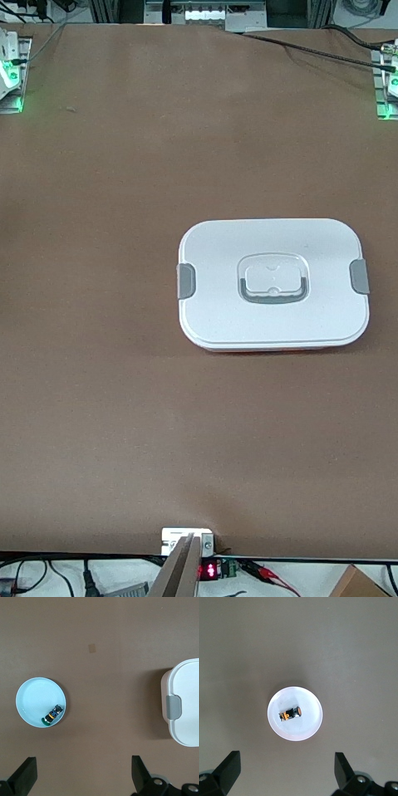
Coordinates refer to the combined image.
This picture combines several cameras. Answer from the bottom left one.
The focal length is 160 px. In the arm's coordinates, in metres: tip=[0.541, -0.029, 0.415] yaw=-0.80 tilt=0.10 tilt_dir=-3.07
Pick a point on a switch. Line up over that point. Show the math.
Switch: pixel (52, 715)
Where the gripper would land: (99, 696)
Error right in the picture ≈ -0.165 m
Error up in the picture ≈ -0.061 m
Picture right, in the arm's axes = (cos(yaw), sin(yaw)) = (cos(-0.80), sin(-0.80)) = (0.697, -0.717)
Picture up, in the arm's axes = (-sin(yaw), cos(yaw)) = (0.717, 0.697)
Move = error right × picture right + error up × picture up = -0.165 × (0.697, -0.717) + (-0.061) × (0.717, 0.697) = (-0.159, 0.076) m
New position = tip + move = (0.541, -0.029) + (-0.159, 0.076) = (0.382, 0.047) m
Length of the move = √((-0.159)² + 0.076²) = 0.176 m
Already lined up (within 0.02 m)? 0.176 ≥ 0.02, so no
